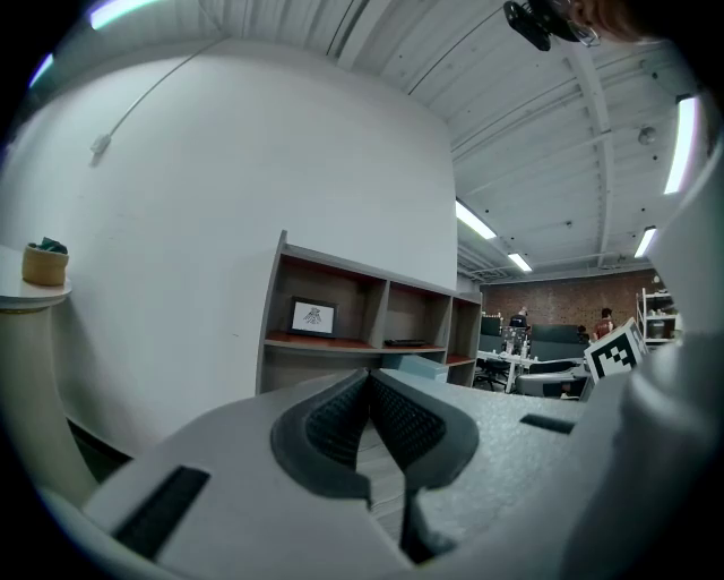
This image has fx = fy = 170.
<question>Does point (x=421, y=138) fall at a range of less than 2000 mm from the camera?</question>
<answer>Yes.</answer>
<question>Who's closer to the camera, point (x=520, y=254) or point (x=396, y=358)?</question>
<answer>Point (x=396, y=358).</answer>
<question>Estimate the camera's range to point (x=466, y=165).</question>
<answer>1497 mm.</answer>
